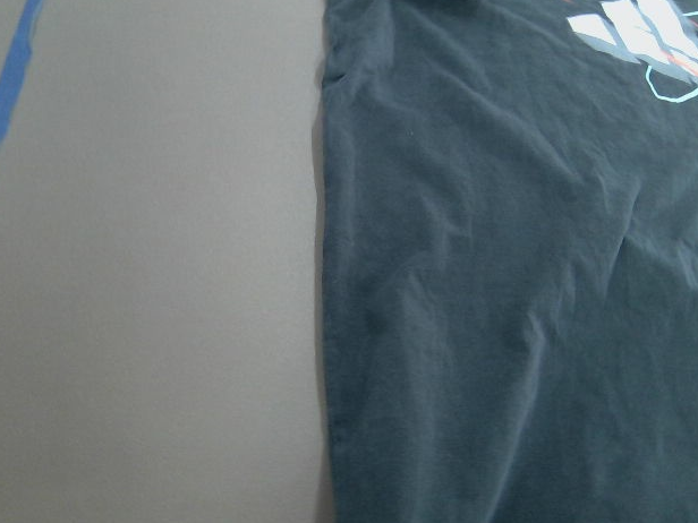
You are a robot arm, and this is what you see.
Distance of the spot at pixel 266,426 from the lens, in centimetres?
21.3 cm
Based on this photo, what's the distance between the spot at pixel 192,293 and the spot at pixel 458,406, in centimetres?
12.7 cm
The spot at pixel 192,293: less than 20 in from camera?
yes
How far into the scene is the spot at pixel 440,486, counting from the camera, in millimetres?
215 mm
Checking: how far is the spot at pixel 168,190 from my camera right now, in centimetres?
24.5 cm
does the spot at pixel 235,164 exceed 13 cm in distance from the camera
yes
